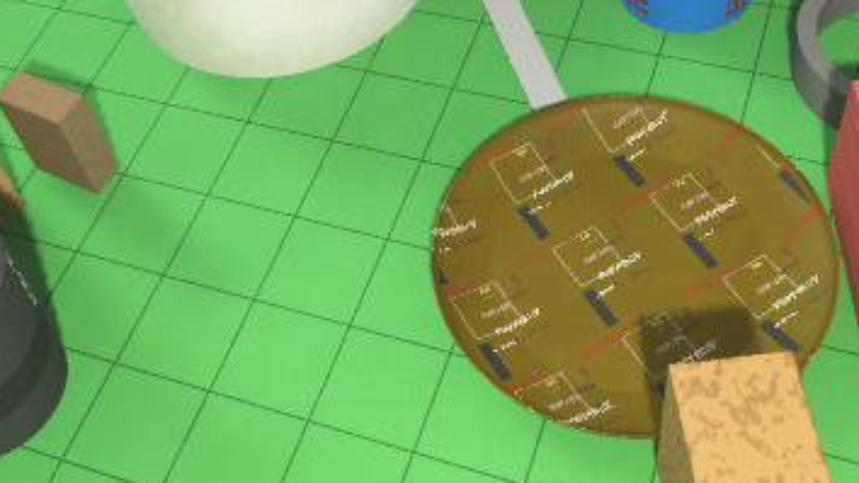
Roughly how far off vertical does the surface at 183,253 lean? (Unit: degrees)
90°
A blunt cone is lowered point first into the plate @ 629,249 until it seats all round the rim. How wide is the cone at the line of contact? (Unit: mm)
162 millimeters
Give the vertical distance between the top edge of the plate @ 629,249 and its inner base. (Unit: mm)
12 millimeters
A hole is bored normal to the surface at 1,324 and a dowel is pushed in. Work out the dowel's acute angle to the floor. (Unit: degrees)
1°
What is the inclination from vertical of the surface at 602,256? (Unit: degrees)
90°
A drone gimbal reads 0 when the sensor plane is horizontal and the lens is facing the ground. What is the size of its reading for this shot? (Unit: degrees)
34°
